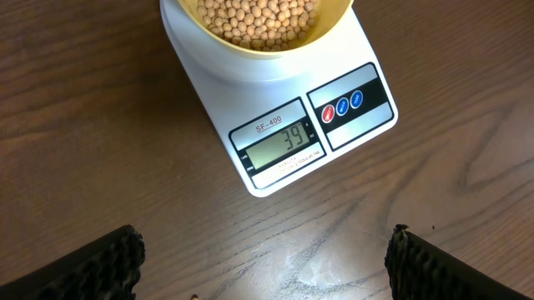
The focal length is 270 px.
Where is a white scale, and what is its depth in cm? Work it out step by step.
Location: (297, 107)
Edge pixels: (203, 103), (359, 25)
Size in pixels = sqrt((359 - 203)**2 + (103 - 25)**2) = 174 px
Physical size ~ 15.0 cm
Depth = focal length * physical size / size in pixels = 270 * 15.0 / 174 = 23.3 cm
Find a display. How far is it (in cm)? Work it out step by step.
Location: (289, 138)
Edge pixels: (250, 159), (305, 131)
Size in pixels = sqrt((305 - 250)**2 + (159 - 131)**2) = 62 px
Physical size ~ 5.1 cm
Depth = focal length * physical size / size in pixels = 270 * 5.1 / 62 = 22.2 cm
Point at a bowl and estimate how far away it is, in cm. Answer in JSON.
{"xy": [329, 16], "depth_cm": 18.3}
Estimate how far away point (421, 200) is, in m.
0.26
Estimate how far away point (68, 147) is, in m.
0.22
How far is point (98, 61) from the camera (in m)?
0.23
